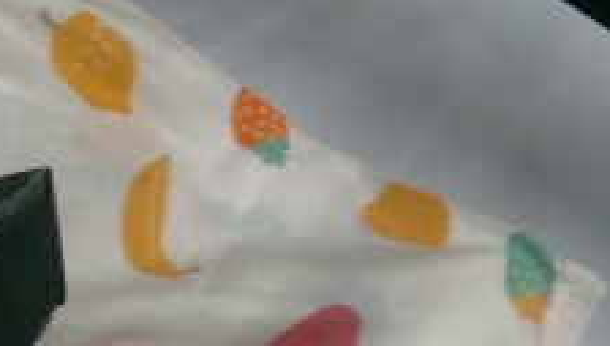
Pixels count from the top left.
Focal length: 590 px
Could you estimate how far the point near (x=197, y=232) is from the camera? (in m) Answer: I'd estimate 0.183 meters.
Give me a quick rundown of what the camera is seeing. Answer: A pale cloth with a colorful fruit print fills most of the view, with its edge running diagonally down to the right. Behind it is a plain, blurry grey surface. A dark object juts in at the left edge.
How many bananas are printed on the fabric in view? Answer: There is one banana.
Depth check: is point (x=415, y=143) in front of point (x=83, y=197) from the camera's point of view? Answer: no
